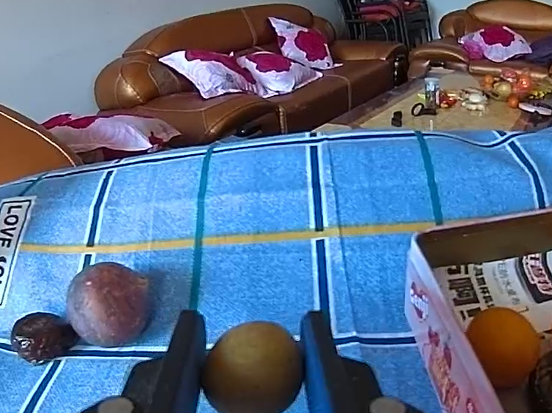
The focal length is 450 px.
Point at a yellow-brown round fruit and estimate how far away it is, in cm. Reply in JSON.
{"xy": [252, 372], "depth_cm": 10.1}
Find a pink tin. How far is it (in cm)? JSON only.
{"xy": [441, 356], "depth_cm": 17.7}
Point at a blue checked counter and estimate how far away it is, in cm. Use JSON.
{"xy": [265, 224], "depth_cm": 29.3}
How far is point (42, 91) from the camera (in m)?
2.148
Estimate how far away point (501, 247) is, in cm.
23.8
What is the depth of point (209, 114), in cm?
192.3
